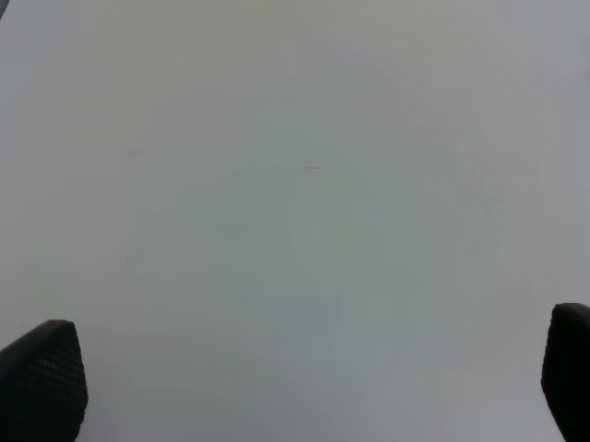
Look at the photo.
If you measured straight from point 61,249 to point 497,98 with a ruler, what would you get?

39.0 cm

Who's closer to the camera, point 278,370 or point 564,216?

Point 278,370

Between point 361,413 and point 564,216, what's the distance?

23.1 cm

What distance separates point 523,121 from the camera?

50.1 cm

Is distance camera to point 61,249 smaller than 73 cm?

Yep

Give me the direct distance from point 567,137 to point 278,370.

32.6 cm

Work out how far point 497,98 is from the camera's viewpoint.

51.5 cm

